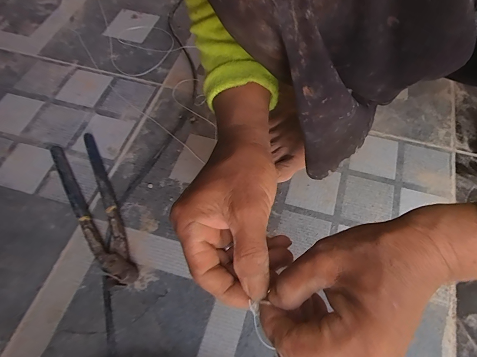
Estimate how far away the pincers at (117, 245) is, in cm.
40.8
